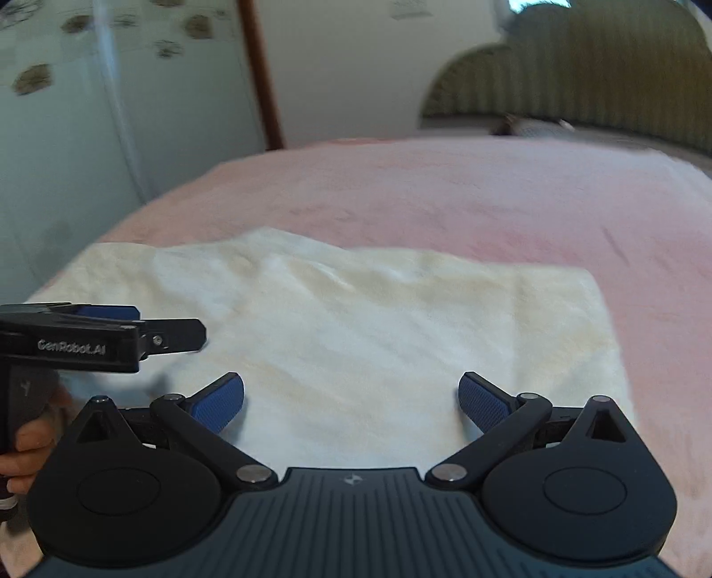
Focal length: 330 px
Between the pink bedspread near (467, 195) and the point at (263, 45), how far is it? A rough figure will do.

Around 150 cm, point to point.

In the actual world, the point at (414, 167) is how far from the green scalloped headboard near (579, 75)? A rough figure will do.

Approximately 112 cm.

Going by depth from the camera, is the pink bedspread near (467, 195) the nearer one relative to the green scalloped headboard near (579, 75)? True or false?

true

does the point at (458, 316) sit closer to the lens than the point at (263, 45) does
True or false?

true

